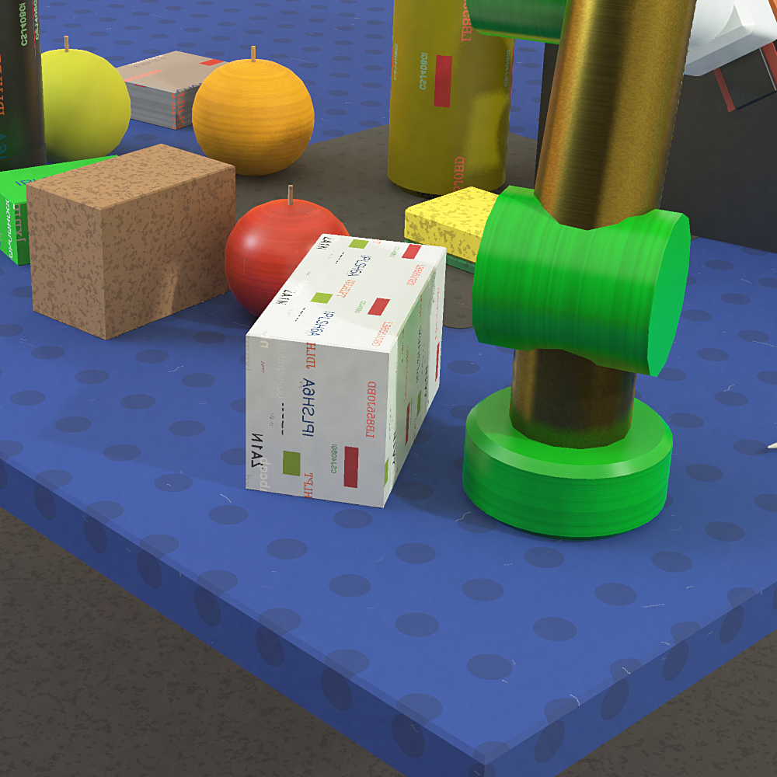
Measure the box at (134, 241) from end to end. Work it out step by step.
Physical size: about 10.5 cm
Endpoints: (30, 248), (228, 236)
Size in the image = sqrt((228 - 30)^2 + (248 - 236)^2) = 198 px
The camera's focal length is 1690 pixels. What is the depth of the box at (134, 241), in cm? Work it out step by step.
Depth = focal length * physical size / size in the image = 1690 * 10.5 / 198 = 89.6 cm
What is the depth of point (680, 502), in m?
0.729
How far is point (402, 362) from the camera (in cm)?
71.6
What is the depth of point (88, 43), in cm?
140.0
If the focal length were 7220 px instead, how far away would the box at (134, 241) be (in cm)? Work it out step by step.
Depth = focal length * physical size / size in the image = 7220 * 10.5 / 198 = 382.9 cm
